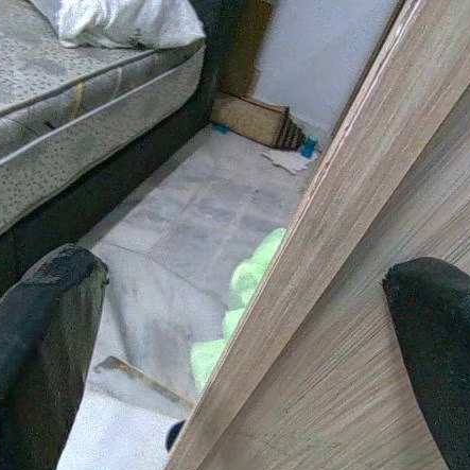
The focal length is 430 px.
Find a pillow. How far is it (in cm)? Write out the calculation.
Pixel: (109, 23)
Edges: (51, 24), (201, 24)
Apparent span = 201 - 51 = 150 px
True span: about 35.7 cm
Distance from the camera = focal length * true span / apparent span = 430 * 35.7 / 150 = 102.3 cm
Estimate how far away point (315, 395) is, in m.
0.135
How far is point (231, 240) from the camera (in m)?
1.243
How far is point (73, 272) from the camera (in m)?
0.083
